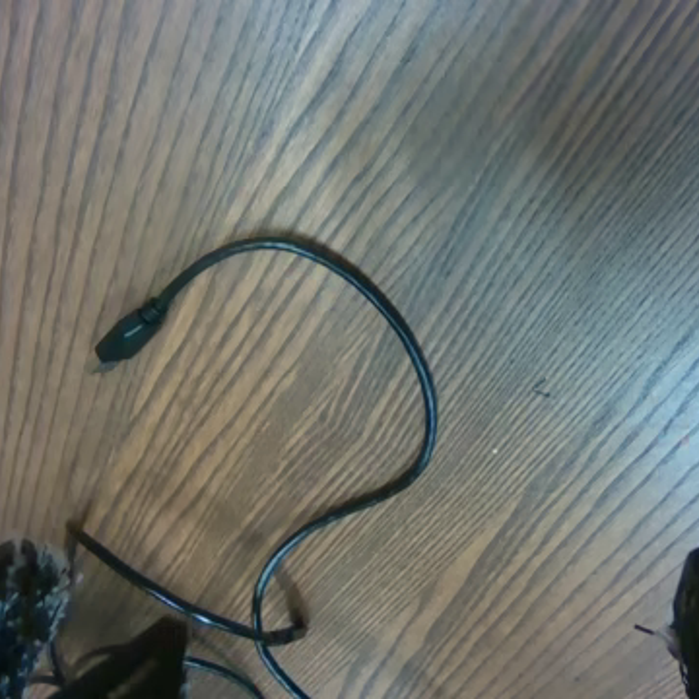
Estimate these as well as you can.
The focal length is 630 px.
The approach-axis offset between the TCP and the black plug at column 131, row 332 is 17.6 cm.
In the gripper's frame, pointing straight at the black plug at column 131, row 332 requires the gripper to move down.
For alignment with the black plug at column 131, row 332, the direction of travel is left.
